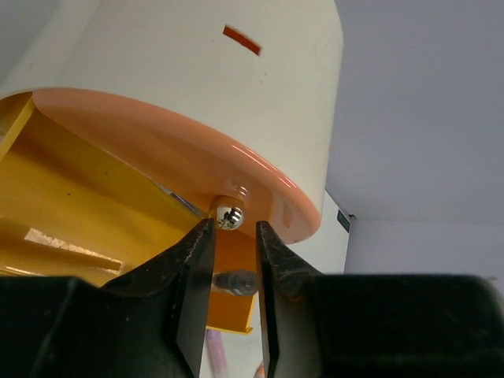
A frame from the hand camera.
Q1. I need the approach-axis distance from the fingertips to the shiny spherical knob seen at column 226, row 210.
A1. About 28 millimetres

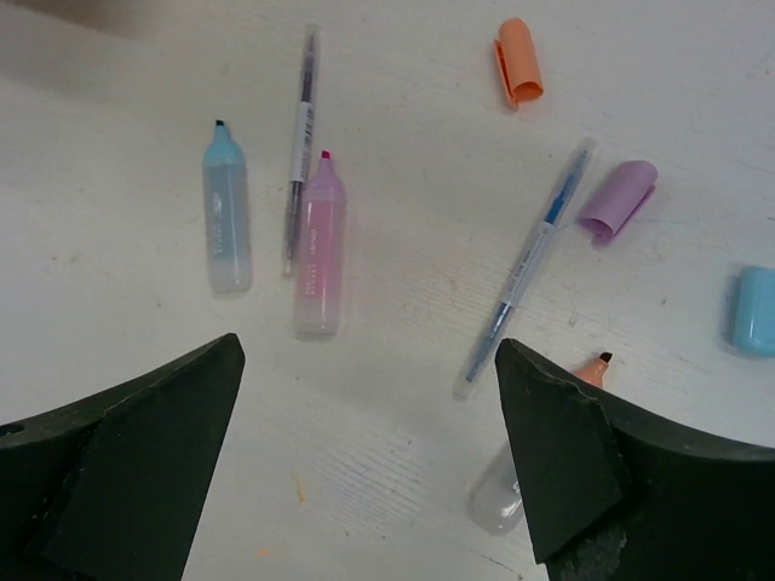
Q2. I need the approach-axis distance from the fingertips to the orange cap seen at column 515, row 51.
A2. About 180 millimetres

